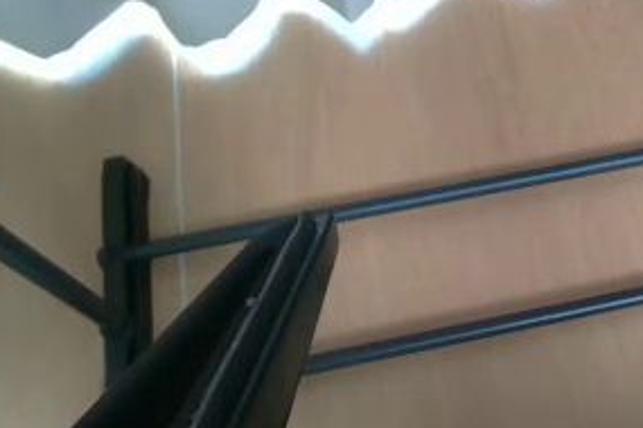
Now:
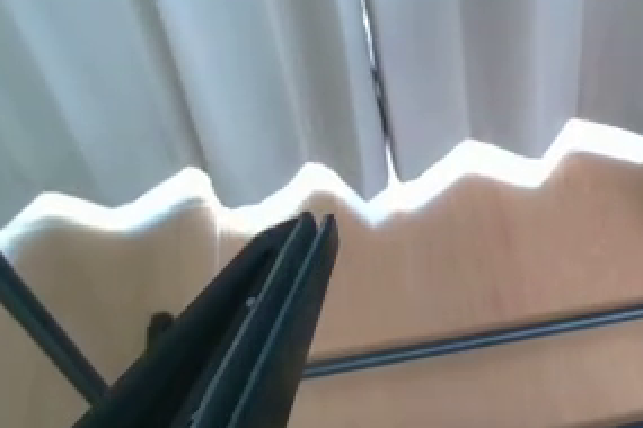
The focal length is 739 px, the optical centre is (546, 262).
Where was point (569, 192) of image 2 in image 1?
[586, 4]
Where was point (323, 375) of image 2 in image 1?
hidden
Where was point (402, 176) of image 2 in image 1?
out of view
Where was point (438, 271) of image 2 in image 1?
[434, 104]
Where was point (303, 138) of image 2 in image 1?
out of view
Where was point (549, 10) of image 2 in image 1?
out of view
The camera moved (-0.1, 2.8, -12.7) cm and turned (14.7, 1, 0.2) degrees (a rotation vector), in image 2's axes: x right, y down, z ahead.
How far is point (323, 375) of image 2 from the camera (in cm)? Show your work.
Match in image 1: hidden, so can't triangulate
Depth ≈ 93.1 cm
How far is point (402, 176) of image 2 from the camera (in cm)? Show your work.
Match in image 1: out of view, so can't triangulate
Depth ≈ 108.9 cm
